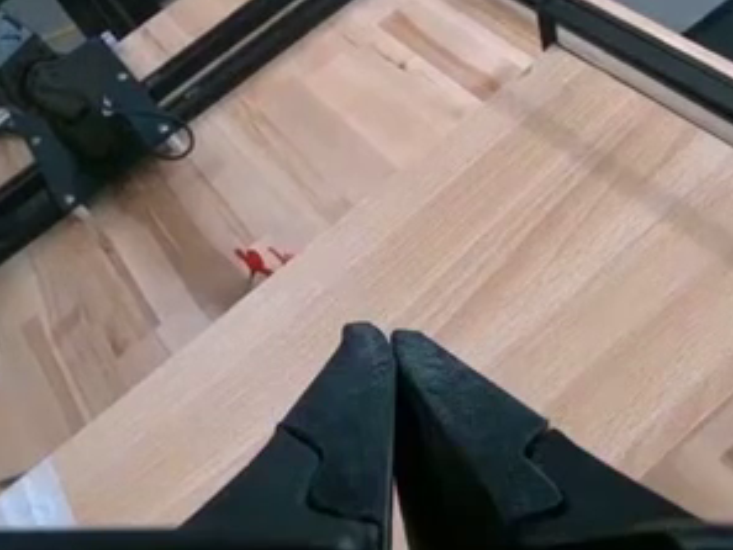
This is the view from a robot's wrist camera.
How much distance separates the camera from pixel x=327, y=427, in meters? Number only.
0.075
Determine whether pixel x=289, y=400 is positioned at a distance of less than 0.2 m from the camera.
Nope.
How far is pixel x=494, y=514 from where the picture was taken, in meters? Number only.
0.062
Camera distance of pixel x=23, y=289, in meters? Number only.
0.692
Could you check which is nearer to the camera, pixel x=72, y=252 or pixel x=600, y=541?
pixel x=600, y=541
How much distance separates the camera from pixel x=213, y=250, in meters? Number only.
0.646
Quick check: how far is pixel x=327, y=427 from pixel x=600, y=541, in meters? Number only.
0.033
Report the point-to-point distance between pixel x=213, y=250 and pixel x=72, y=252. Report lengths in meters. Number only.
0.145
